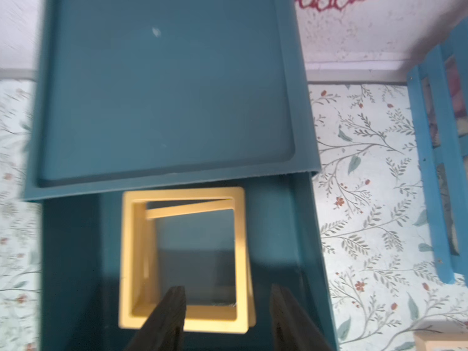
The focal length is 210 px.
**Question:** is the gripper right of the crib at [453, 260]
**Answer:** no

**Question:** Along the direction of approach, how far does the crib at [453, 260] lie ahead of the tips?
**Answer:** 0.138 m

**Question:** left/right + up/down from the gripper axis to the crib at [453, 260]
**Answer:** right 0.292 m, then down 0.118 m

